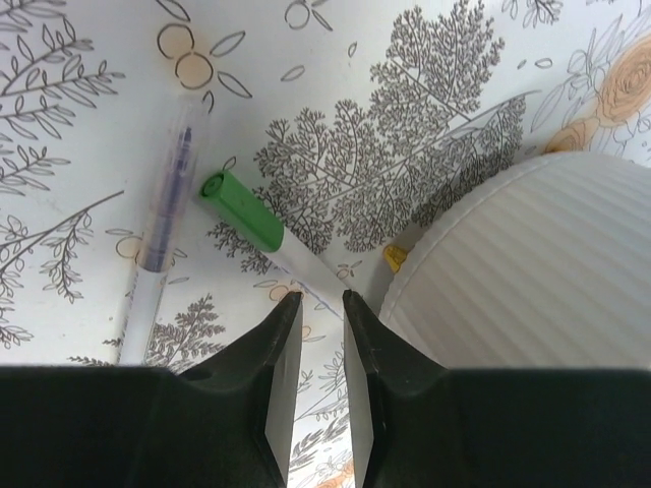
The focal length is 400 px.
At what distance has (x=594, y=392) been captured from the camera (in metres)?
0.032

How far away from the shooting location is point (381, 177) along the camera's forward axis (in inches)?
5.92

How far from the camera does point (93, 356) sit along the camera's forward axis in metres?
0.145

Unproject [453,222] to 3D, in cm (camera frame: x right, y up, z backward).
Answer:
(4.6, 0.9, -14.4)

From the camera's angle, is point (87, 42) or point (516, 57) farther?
point (516, 57)

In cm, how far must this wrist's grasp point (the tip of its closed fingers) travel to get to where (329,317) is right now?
3.9

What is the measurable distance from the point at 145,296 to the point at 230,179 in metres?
0.047

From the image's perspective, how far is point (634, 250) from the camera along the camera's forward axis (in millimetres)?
106

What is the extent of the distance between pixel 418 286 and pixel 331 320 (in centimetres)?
5.7

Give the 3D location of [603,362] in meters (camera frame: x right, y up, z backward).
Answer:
(0.068, -0.028, -0.096)

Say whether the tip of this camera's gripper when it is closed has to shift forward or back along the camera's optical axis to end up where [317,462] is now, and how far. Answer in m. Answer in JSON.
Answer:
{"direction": "forward", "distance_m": 0.121}

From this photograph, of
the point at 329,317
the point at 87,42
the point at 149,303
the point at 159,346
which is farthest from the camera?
the point at 329,317

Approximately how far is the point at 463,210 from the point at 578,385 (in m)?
0.117

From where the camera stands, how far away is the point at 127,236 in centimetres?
12.4

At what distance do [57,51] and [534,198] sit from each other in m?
0.139

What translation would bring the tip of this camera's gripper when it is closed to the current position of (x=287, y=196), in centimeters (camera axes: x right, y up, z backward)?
(-1.2, 3.7, 1.0)

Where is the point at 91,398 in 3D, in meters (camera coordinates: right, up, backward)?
(-0.019, -0.012, -0.032)

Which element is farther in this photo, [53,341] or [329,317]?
[329,317]

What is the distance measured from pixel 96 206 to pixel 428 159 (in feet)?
0.379

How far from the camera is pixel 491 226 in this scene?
0.133 metres

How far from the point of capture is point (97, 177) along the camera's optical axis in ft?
0.363

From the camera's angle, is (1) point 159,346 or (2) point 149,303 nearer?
(2) point 149,303

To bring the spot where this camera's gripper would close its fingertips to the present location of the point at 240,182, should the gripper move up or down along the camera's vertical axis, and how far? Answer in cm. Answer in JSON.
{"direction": "up", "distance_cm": 4.0}

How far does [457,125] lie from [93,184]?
125mm

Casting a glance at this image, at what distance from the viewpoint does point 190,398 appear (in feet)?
0.137

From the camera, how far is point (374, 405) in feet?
0.220

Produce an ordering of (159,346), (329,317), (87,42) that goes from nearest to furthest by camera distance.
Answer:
(87,42) → (159,346) → (329,317)
